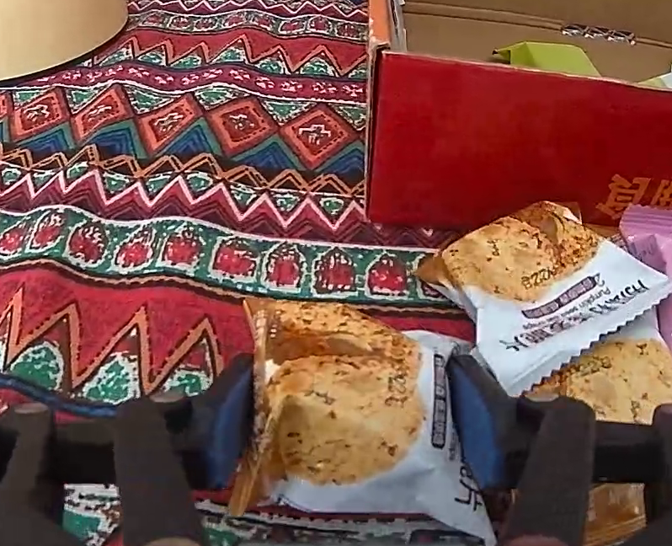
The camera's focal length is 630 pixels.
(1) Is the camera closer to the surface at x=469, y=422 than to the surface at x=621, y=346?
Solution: Yes
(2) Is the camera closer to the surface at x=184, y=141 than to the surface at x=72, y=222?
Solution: No
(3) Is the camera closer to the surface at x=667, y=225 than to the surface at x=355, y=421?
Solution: No
